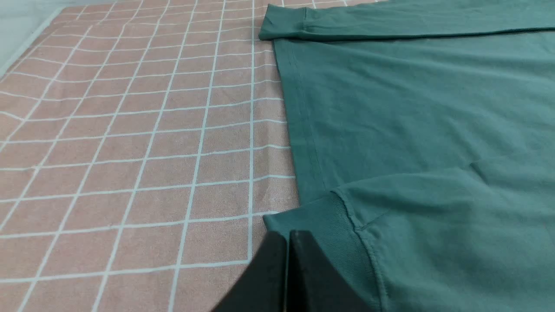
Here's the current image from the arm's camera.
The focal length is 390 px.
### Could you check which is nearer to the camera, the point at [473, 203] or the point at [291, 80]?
point at [473, 203]

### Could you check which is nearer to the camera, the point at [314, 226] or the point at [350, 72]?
point at [314, 226]

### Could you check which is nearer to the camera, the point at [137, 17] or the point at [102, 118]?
point at [102, 118]

